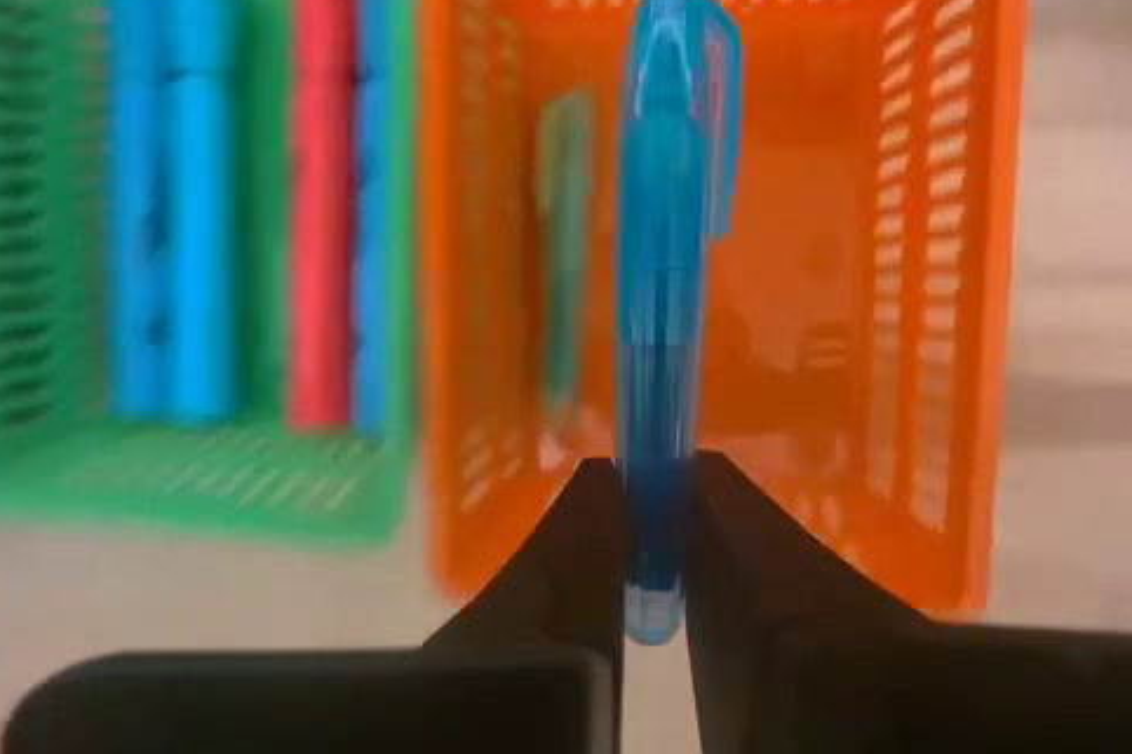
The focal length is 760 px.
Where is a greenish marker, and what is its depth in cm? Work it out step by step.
Position in the image: (562, 238)
Edge pixels: (557, 421), (565, 97)
Size in the image = √((565 − 557)² + (421 − 97)²) = 324 px
Actual size ≈ 8.7 cm
Distance from the camera = focal length × actual size ÷ size in the image = 760 × 8.7 ÷ 324 = 20.4 cm
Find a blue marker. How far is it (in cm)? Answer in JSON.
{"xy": [670, 261], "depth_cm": 9.3}
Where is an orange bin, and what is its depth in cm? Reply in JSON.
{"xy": [853, 285], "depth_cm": 19.9}
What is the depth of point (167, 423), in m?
0.215
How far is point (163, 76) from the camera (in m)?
0.207
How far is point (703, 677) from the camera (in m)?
0.076
